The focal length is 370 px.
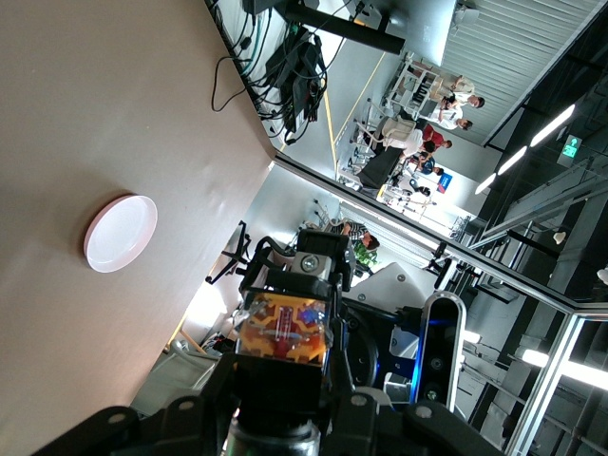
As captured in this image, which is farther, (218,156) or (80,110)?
(218,156)

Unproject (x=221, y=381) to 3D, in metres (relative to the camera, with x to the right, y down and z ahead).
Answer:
(-0.031, 0.055, 0.135)

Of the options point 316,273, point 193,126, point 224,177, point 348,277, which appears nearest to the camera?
point 316,273

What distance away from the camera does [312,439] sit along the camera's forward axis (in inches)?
5.64

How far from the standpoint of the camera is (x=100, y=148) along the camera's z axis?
2.070 ft

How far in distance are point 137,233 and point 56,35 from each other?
43.4 cm

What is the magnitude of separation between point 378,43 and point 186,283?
90.7 cm

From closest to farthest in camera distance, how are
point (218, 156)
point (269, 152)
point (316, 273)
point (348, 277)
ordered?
point (316, 273), point (348, 277), point (218, 156), point (269, 152)

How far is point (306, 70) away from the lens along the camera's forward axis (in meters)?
1.111

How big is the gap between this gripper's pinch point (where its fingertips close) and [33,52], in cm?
54.0

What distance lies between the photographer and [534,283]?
3.663 ft

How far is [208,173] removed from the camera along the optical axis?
997 mm

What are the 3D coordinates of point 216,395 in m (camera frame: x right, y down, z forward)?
(-0.031, 0.056, 0.126)

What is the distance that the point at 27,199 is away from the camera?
0.553m

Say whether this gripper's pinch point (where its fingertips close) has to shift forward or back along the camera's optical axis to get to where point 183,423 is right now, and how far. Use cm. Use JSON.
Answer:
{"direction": "back", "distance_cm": 5.8}

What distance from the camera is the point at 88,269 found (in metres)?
0.747

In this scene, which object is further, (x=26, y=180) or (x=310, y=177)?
(x=310, y=177)

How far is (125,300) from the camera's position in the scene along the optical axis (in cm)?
92.6

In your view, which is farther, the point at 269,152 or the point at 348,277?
the point at 269,152

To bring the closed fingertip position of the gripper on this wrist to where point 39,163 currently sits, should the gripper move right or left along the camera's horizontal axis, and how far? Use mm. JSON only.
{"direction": "left", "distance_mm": 389}

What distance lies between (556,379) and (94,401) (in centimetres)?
137.9

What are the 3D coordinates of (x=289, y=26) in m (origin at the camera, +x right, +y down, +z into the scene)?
(-0.048, -0.556, 0.987)

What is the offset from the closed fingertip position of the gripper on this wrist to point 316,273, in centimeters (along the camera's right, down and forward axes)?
(1.6, -3.7, 6.3)

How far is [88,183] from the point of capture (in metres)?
0.644

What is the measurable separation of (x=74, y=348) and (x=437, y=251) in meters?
1.030

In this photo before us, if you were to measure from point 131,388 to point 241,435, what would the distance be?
1.275 meters

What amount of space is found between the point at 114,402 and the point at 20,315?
2.052ft
